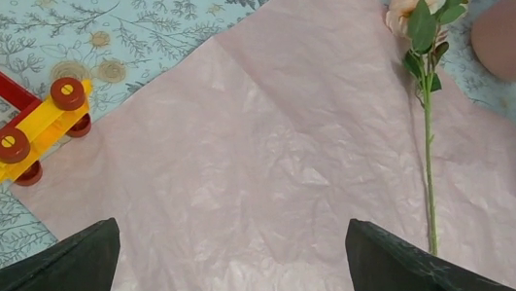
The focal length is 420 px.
how far do I still have to push forward to be even with the paper at pixel (261, 148)
A rough figure will do. Reply in plain English.
About 24 centimetres.

Please say if the paper at pixel (261, 148) is on the left or right of the tool. Reply in plain English.
Confirmed: right.

